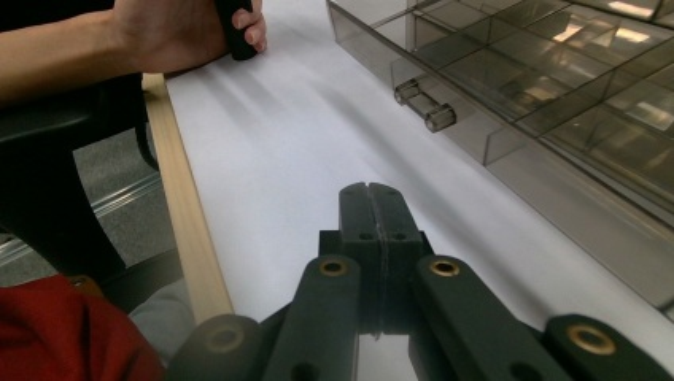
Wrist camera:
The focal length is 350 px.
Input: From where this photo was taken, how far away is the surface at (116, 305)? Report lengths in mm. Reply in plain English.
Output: It's about 379 mm away.
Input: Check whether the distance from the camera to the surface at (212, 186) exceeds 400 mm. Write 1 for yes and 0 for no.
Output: 0
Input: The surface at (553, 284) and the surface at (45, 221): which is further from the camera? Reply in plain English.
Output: The surface at (45, 221) sits farther back.
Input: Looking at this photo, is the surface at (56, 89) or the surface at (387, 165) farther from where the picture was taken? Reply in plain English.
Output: The surface at (56, 89) is the more distant one.
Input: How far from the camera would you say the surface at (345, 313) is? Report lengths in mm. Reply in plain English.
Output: It's roughly 58 mm from the lens.
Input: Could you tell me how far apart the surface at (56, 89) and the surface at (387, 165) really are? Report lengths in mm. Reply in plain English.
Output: It's about 307 mm.
